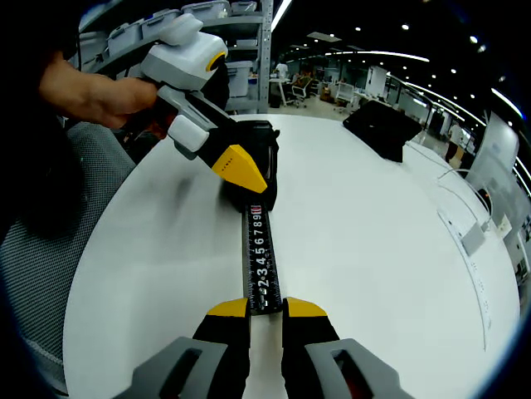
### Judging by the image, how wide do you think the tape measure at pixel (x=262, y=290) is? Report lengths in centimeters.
The tape measure at pixel (x=262, y=290): about 2.5 centimeters.

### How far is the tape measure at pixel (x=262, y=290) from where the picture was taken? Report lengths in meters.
0.114 meters or so.

